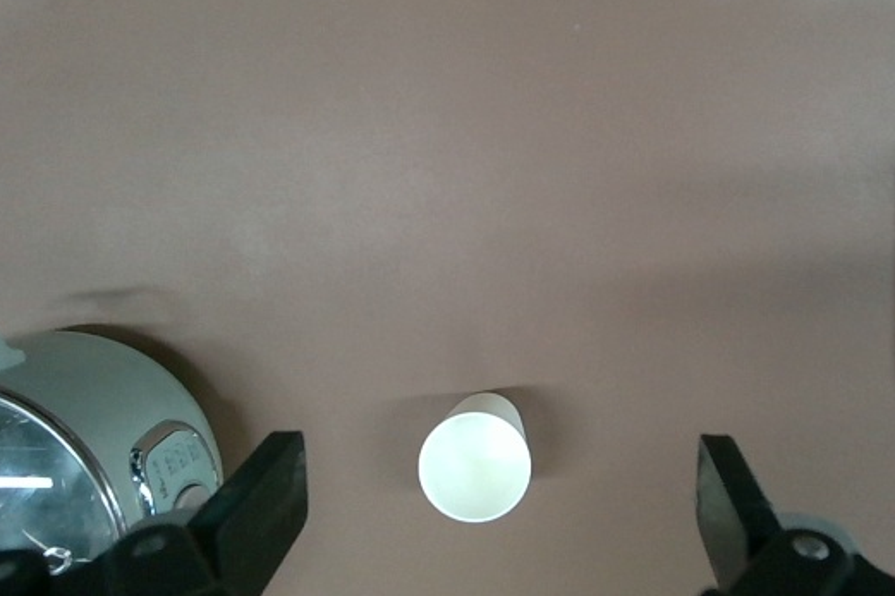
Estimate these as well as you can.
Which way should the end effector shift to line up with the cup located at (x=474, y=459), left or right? left
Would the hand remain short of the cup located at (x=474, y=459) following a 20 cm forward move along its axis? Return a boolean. true
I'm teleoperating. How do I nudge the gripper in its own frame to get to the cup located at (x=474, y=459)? 3.7 cm to the left / 12.7 cm down / 27.9 cm forward
